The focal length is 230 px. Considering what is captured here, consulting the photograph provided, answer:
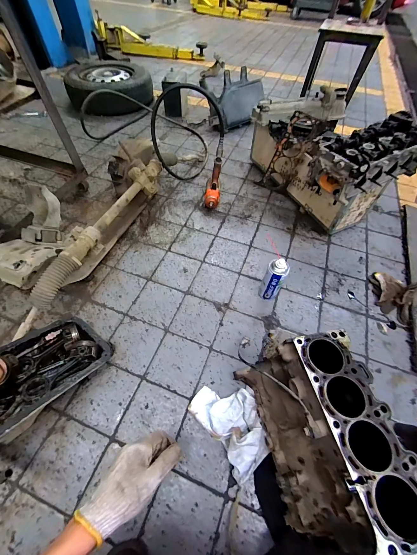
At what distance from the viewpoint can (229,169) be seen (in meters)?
1.32

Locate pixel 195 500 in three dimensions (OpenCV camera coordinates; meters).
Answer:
(-0.031, 0.512, 0.532)

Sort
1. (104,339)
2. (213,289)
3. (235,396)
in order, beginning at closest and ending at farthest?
(235,396)
(104,339)
(213,289)

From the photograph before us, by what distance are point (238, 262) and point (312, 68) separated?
167.9 cm

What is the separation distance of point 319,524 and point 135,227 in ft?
3.42

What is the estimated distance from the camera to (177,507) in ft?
1.72

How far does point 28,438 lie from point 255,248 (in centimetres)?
92.7

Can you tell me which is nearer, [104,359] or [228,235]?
[104,359]

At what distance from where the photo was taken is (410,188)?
1322 millimetres

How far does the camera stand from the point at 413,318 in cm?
78.9

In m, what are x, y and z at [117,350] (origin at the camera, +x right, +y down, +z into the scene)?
(-0.280, 0.225, 0.718)

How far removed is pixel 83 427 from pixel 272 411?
487 mm

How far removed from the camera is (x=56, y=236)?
0.80 metres

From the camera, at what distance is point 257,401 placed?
23.71 inches

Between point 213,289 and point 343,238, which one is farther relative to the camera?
point 343,238

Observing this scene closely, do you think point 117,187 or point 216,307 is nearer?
point 216,307

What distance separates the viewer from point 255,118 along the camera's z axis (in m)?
1.09

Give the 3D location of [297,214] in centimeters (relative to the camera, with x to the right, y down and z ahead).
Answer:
(42.6, -30.1, 111.3)

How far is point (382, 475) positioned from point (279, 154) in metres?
1.03

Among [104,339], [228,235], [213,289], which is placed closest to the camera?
[104,339]

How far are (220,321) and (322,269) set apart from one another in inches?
18.69

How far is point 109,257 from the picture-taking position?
36.46 inches

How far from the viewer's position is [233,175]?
1.29m
